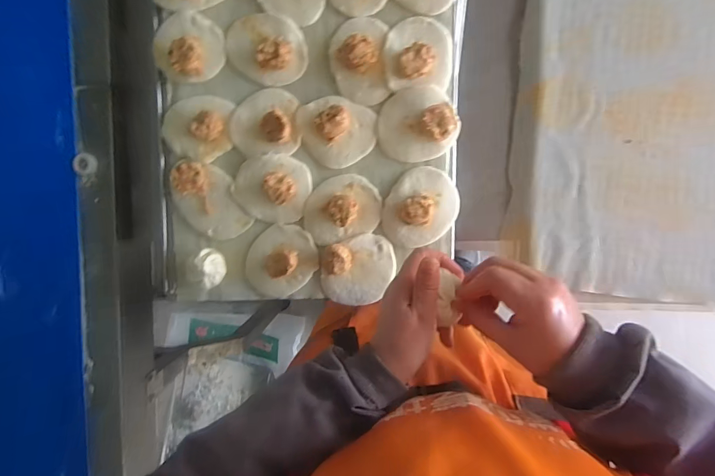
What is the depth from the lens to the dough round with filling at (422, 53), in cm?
49.7
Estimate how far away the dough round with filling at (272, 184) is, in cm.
53.5
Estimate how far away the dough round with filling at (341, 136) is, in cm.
51.8
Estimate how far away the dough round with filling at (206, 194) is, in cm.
54.5
